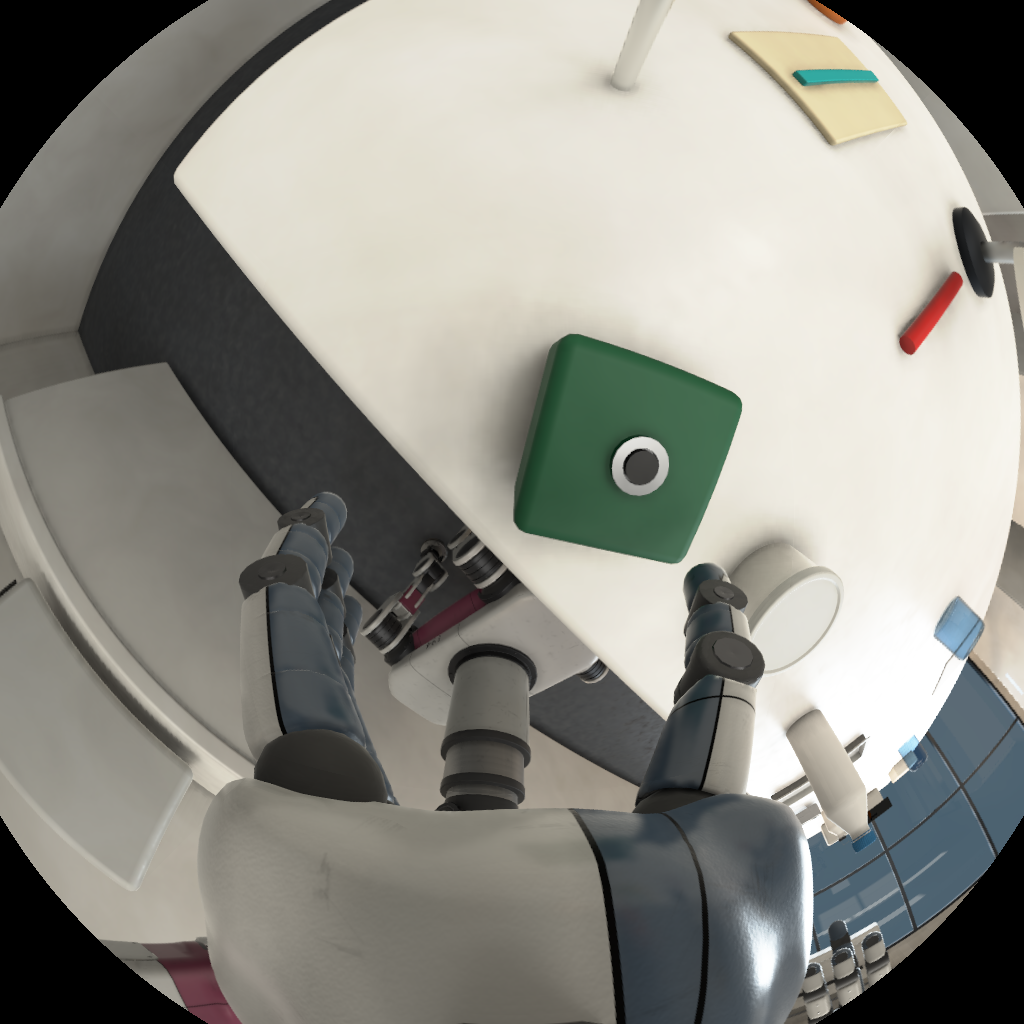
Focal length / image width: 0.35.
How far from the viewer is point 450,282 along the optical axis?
0.179m

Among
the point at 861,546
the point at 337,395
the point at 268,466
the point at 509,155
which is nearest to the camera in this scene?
the point at 509,155

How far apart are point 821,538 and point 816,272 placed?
0.226 meters

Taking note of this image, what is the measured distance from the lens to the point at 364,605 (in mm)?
1252

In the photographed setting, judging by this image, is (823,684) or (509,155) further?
(823,684)

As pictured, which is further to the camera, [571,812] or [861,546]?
[861,546]

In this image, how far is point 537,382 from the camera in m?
0.203

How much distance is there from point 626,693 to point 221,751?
5.454ft

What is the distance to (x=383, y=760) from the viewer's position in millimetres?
859

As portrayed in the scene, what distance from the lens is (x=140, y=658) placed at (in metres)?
0.451

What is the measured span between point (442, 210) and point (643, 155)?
13.7 cm

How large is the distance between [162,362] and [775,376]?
197.6cm

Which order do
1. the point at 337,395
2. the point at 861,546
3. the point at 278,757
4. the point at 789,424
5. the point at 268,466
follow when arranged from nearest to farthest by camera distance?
the point at 278,757 → the point at 789,424 → the point at 861,546 → the point at 337,395 → the point at 268,466

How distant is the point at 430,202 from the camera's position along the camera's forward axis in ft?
0.516

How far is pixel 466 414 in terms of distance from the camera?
0.211 metres

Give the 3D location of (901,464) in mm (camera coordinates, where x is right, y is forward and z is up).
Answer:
(396, 206, 48)

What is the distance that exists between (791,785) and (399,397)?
1.087 m

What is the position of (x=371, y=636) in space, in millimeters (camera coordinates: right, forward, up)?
(-336, 779, -298)

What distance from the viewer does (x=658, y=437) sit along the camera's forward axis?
0.154m

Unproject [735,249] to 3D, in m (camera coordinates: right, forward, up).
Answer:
(0.148, 0.159, 0.173)

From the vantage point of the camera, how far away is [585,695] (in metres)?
1.558

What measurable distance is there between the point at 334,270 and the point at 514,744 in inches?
25.66

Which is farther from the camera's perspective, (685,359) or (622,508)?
(685,359)
